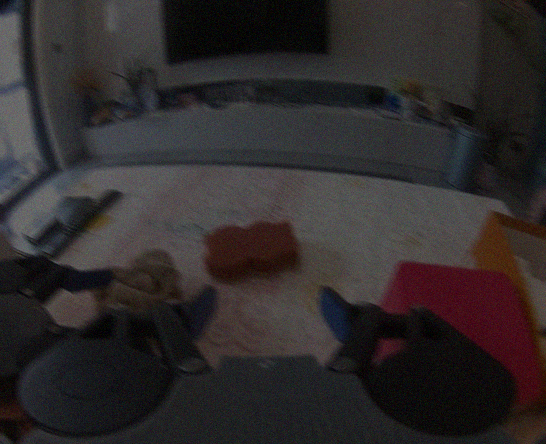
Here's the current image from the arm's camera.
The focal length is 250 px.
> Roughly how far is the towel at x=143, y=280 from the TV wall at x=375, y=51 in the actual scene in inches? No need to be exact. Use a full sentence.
The actual distance between the towel at x=143, y=280 and the TV wall at x=375, y=51 is close to 73 inches.
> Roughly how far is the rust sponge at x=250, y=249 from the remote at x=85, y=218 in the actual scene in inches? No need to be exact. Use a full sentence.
The vector from the rust sponge at x=250, y=249 to the remote at x=85, y=218 has a length of 15 inches.
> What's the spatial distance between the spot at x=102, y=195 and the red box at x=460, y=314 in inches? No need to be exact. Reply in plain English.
Straight-line distance, the spot at x=102, y=195 to the red box at x=460, y=314: 27 inches.
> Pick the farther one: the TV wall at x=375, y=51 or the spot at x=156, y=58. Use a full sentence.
From the camera's viewpoint, the farther of the TV wall at x=375, y=51 and the spot at x=156, y=58 is the spot at x=156, y=58.
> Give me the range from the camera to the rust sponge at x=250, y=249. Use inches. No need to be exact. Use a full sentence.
From the viewpoint of this photo, the rust sponge at x=250, y=249 is 12 inches away.
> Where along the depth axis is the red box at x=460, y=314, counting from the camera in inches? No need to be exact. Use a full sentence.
Looking through the camera, the red box at x=460, y=314 is about 5 inches away.
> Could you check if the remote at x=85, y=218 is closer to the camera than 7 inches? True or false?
False
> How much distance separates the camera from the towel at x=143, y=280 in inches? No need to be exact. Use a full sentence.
In this image, the depth of the towel at x=143, y=280 is roughly 9 inches.
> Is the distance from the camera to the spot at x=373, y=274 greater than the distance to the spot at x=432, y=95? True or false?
False
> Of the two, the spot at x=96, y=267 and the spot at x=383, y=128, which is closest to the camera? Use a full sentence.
Measured from the camera, the closer of the spot at x=96, y=267 and the spot at x=383, y=128 is the spot at x=96, y=267.
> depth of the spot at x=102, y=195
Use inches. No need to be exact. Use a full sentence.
The z-distance from the camera to the spot at x=102, y=195 is 20 inches.
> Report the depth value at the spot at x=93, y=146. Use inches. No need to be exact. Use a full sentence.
From the lens, the spot at x=93, y=146 is about 75 inches away.
